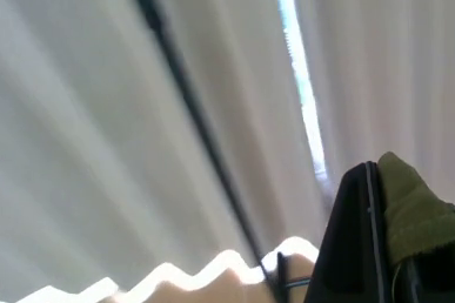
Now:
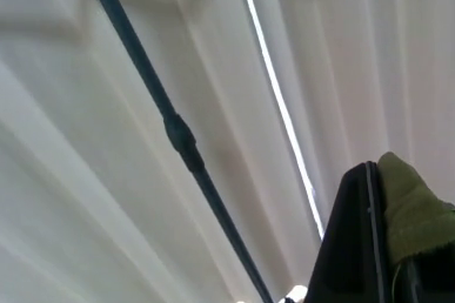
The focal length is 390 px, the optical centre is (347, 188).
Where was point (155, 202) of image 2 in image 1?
[126, 106]
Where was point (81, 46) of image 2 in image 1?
out of view
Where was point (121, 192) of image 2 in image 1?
[81, 82]
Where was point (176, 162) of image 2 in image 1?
[149, 49]
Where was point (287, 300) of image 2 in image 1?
[279, 254]
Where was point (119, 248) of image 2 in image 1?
[87, 165]
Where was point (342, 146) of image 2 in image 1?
[356, 63]
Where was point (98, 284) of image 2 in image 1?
[62, 206]
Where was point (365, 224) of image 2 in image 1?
on the gripper
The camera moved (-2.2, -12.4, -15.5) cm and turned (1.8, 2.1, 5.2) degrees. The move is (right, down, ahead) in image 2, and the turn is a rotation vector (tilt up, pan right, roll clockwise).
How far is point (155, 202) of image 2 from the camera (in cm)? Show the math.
Same point in image 1: (126, 106)
Lens distortion: small
With the camera's turn undone = (126, 106) rotated by (-1.8, -2.1, -5.2) degrees = (102, 138)
Disparity in y = 138 − 202 = -64 px
Pixels from centre = 138 − 188 = -50 px
Depth = (focal length × move down − pixels from centre × move ahead) ÷ disparity = (390 × (-12.4) − (-50) × (-15.5)) ÷ (-64) = (-4836 − 775) ÷ (-64) = -5611 ÷ (-64) = 87.7 cm
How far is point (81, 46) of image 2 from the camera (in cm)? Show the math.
Same point in image 1: out of view, so can't triangulate
Estimated depth ≈ 63.1 cm
